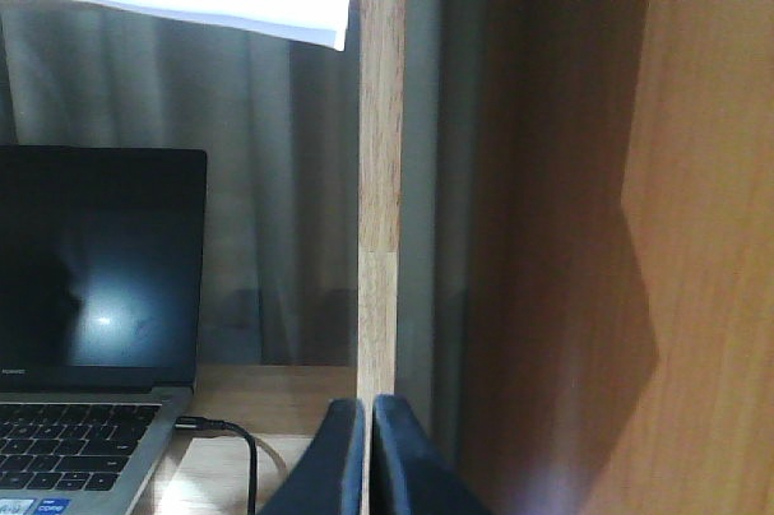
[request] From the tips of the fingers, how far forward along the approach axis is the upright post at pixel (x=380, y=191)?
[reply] 16.7cm
